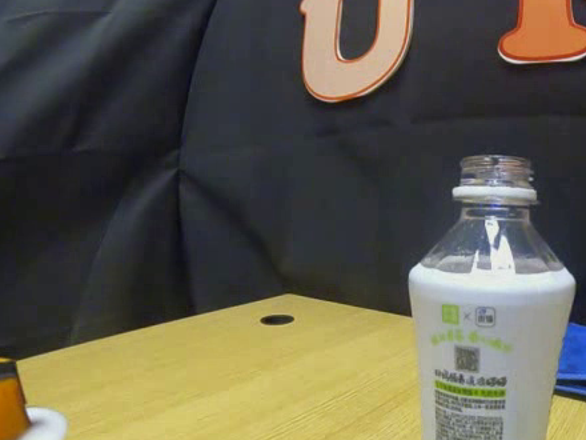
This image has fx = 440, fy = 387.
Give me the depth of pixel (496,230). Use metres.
0.117 metres
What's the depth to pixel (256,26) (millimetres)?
760 millimetres
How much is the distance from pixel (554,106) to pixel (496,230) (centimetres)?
35.4 centimetres
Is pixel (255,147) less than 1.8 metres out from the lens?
yes
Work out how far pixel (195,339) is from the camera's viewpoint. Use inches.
22.4 inches
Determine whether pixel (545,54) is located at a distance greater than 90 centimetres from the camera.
no
